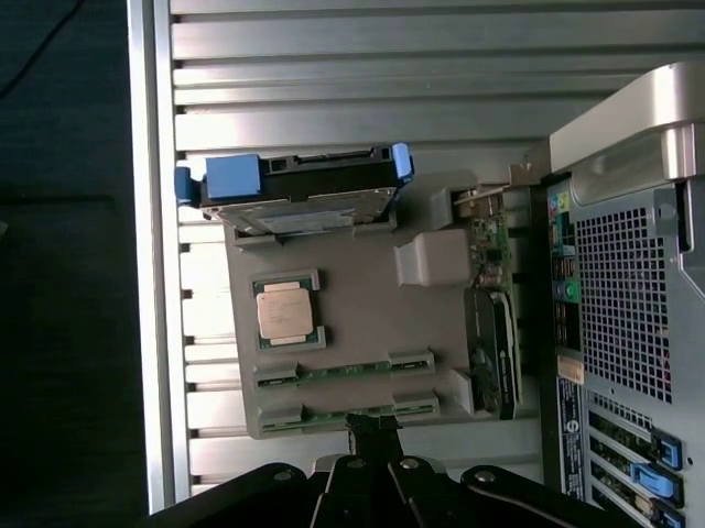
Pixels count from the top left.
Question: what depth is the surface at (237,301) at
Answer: 14 inches

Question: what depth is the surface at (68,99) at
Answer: 49 inches

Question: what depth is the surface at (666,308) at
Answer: 9 inches

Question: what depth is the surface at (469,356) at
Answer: 14 inches

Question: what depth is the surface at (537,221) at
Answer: 14 inches

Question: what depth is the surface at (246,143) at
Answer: 15 inches

